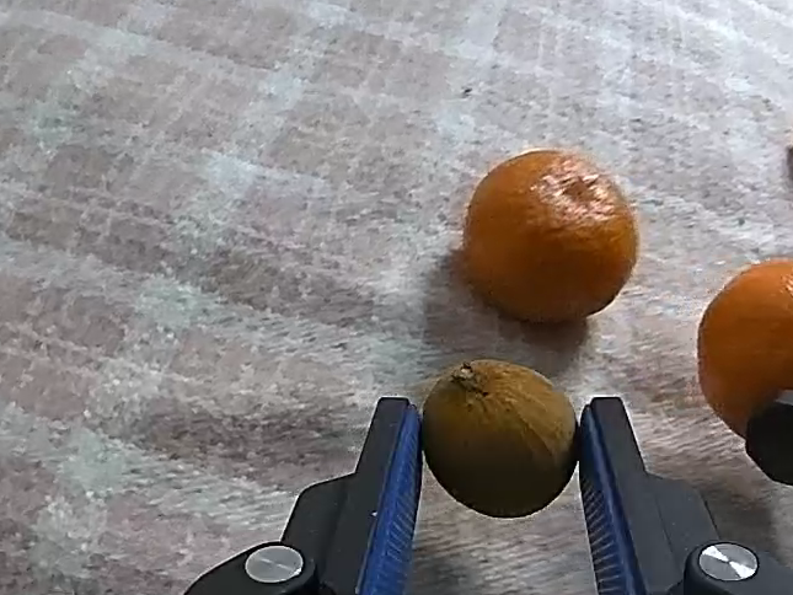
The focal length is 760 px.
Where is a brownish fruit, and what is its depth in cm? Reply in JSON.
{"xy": [498, 432], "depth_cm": 11.5}
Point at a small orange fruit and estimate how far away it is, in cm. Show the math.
Location: (552, 232)
Edges: (462, 236), (637, 236)
Apparent size = 637 - 462 = 175 px
Actual size ≈ 3.8 cm
Depth = focal length · actual size / apparent size = 760 · 3.8 / 175 = 16.5 cm
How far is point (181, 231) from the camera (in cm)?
16.0
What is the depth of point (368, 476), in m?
0.100
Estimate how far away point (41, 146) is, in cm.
16.2
